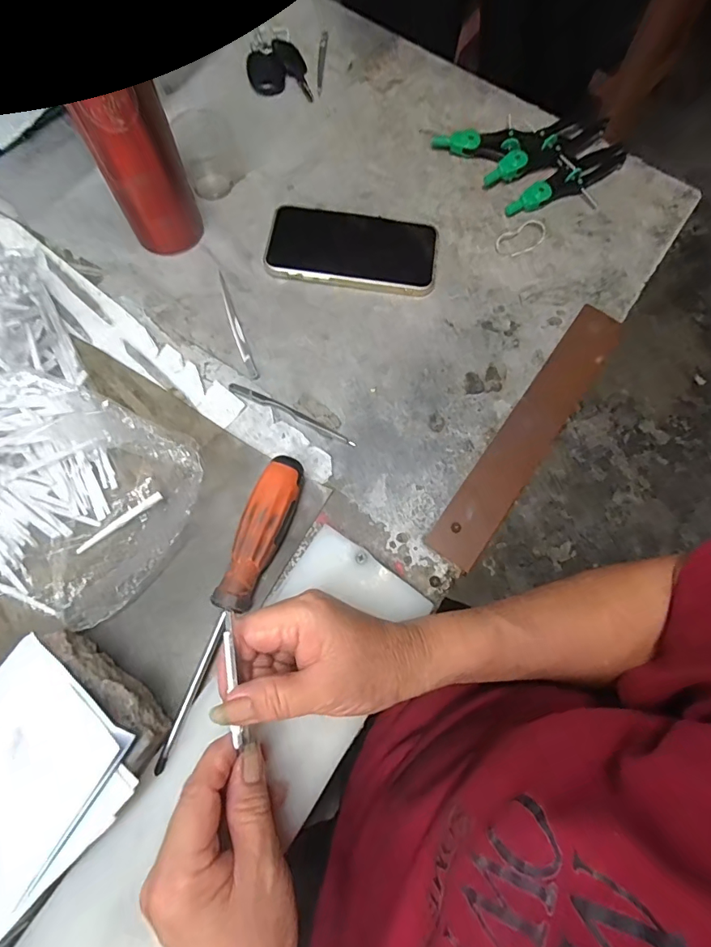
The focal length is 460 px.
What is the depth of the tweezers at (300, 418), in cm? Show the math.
Opposite edges: (229, 386), (354, 442)
True span across the line of sight ≈ 10.8 cm
Span in the image = √((354 - 229)² + (442 - 386)²) = 137 px
Depth = focal length × true span / span in the image = 460 × 10.8 / 137 = 36.3 cm
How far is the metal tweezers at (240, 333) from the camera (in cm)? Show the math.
Opposite edges: (218, 271), (256, 379)
True span across the line of sight ≈ 9.6 cm
Span in the image = √((256 - 218)² + (379 - 271)²) = 114 px
Depth = focal length × true span / span in the image = 460 × 9.6 / 114 = 38.7 cm
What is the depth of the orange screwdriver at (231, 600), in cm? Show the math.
Opposite edges: (286, 455), (158, 775)
True span across the line of sight ≈ 22.7 cm
Span in the image = √((286 - 158)² + (775 - 455)²) = 345 px
Depth = focal length × true span / span in the image = 460 × 22.7 / 345 = 30.3 cm
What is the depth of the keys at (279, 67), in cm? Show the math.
Opposite edges: (259, 31), (259, 95)
True span across the line of sight ≈ 6.6 cm
Span in the image = 95 - 31 = 64 px
Depth = focal length × true span / span in the image = 460 × 6.6 / 64 = 47.4 cm
